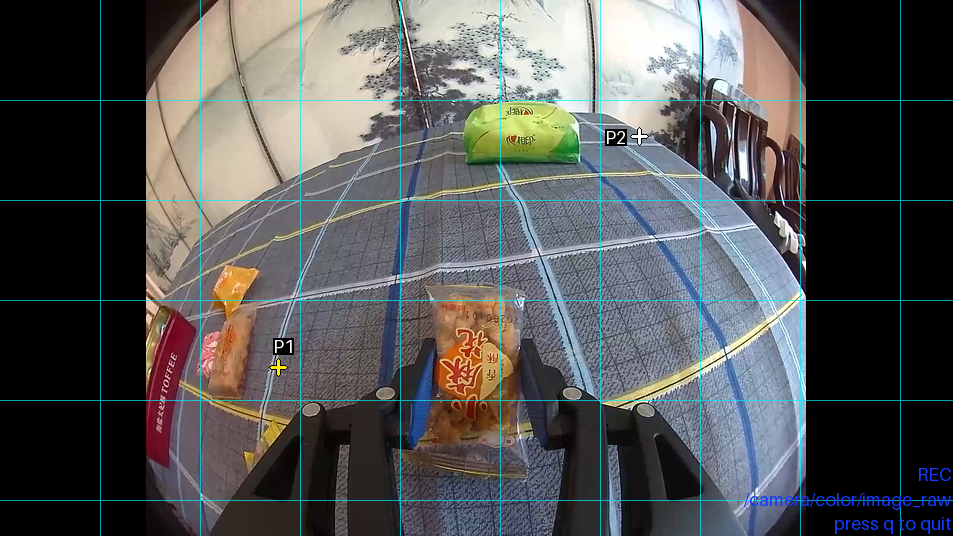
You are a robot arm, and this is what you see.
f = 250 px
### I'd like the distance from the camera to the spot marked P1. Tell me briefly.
The camera is 13.8 centimeters from the spot marked P1.

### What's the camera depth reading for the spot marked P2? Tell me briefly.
I'd estimate 33.7 centimeters.

